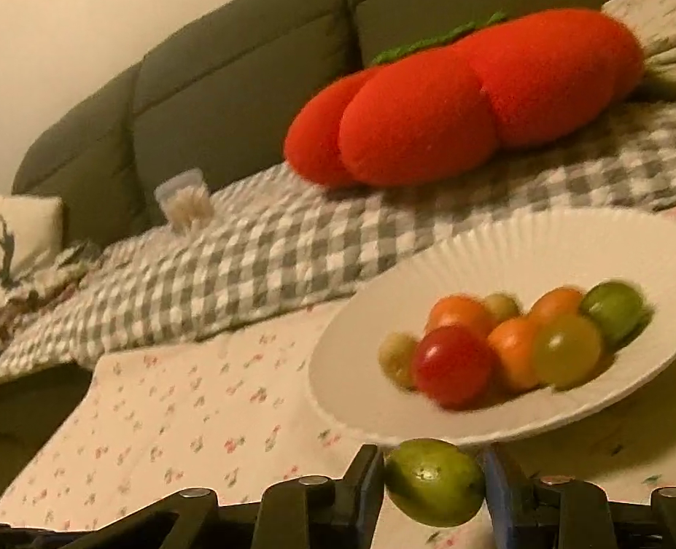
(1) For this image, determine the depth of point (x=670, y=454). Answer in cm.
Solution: 16.9cm.
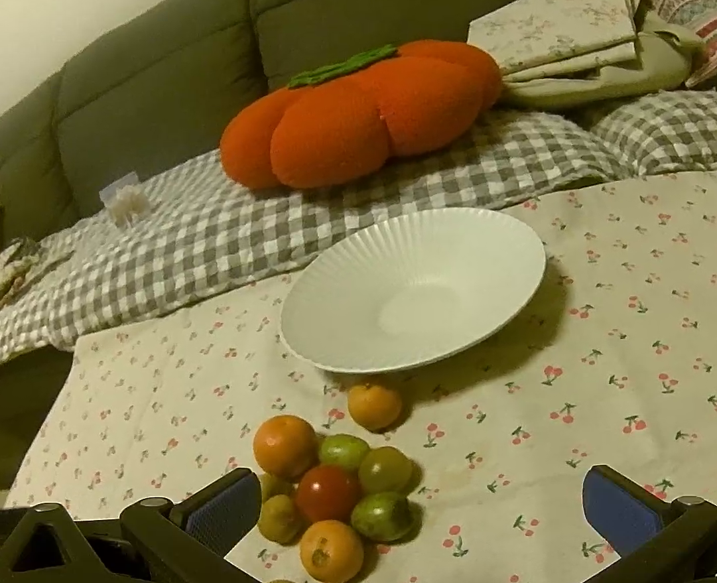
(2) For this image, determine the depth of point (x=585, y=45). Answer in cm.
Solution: 54.5cm.
